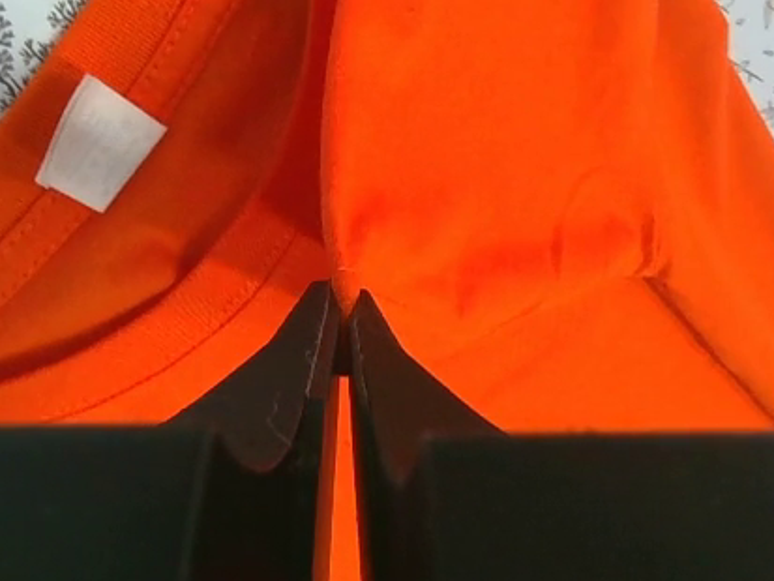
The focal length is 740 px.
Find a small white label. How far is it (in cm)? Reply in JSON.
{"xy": [107, 135], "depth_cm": 16.4}
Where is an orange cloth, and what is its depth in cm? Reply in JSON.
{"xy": [411, 17], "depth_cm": 18.3}
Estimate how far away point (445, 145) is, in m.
0.202
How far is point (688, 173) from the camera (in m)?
0.267
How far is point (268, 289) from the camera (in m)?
0.202
